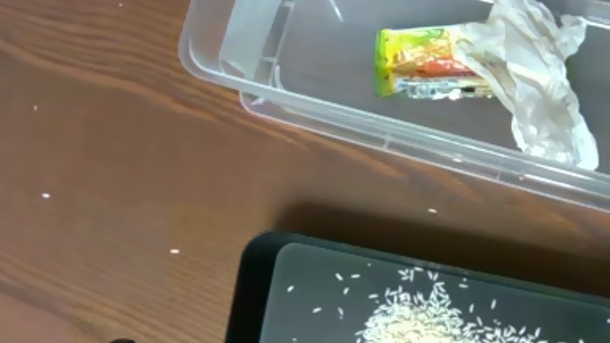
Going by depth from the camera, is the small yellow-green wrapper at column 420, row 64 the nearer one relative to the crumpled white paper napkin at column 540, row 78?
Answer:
nope
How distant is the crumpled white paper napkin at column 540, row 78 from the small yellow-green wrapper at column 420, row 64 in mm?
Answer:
84 millimeters
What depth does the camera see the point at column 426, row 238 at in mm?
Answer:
366 millimeters
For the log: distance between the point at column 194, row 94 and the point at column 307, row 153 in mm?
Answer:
111 millimeters
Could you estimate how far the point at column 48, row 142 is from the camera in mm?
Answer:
482 millimeters
